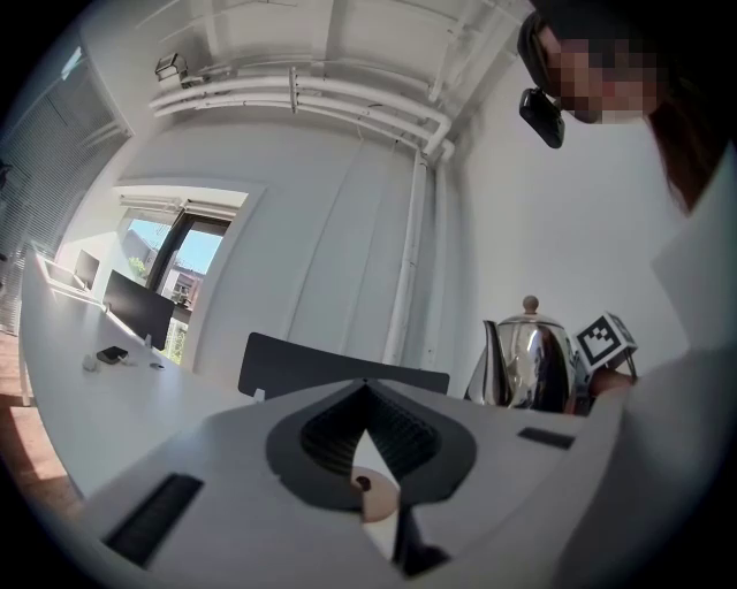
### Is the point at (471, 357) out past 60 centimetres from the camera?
Yes

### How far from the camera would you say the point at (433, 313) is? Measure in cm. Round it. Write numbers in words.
Ninety-two centimetres

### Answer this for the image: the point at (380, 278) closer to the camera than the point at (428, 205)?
Yes

